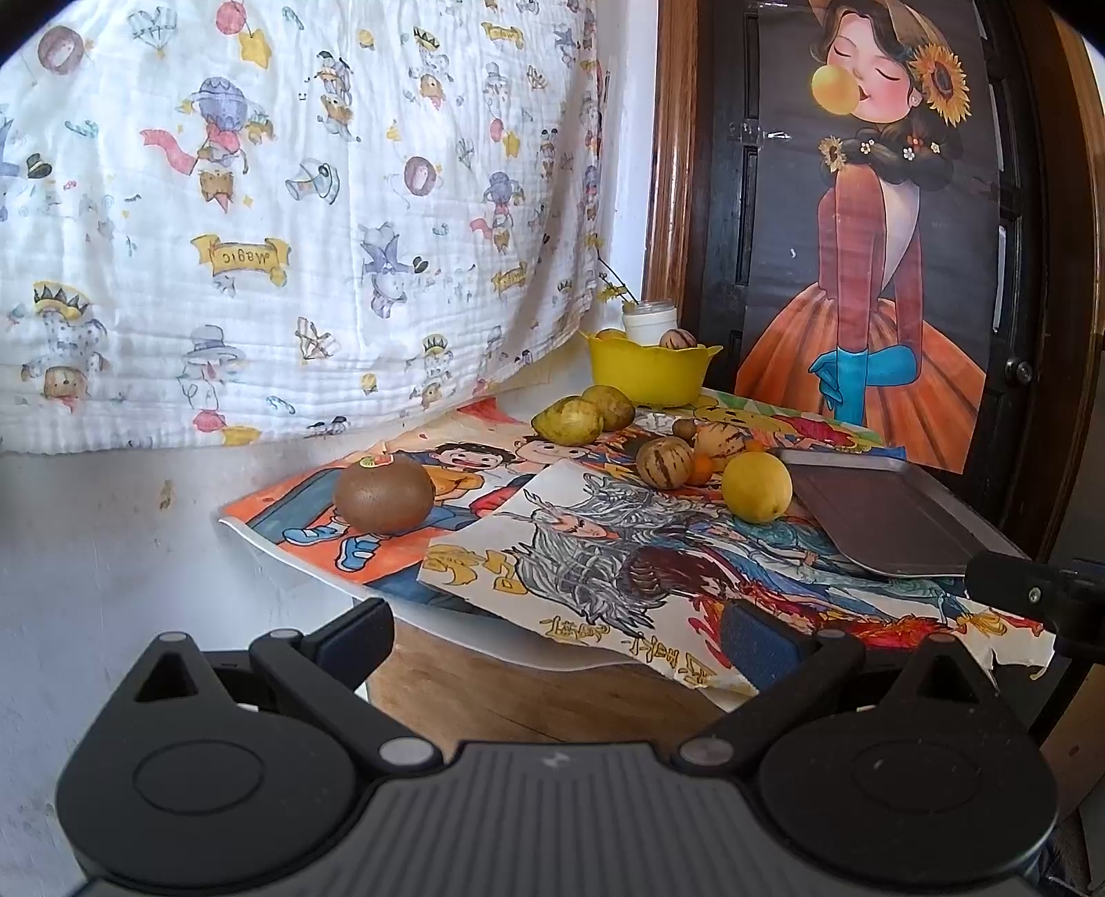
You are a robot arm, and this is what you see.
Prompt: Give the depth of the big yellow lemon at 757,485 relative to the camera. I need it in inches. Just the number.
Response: 14.4

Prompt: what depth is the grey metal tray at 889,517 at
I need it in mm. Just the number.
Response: 401

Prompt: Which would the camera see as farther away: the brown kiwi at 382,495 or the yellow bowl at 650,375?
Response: yellow bowl

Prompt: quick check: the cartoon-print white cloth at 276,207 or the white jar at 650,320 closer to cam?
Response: cartoon-print white cloth

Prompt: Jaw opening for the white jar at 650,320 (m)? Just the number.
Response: 0.079

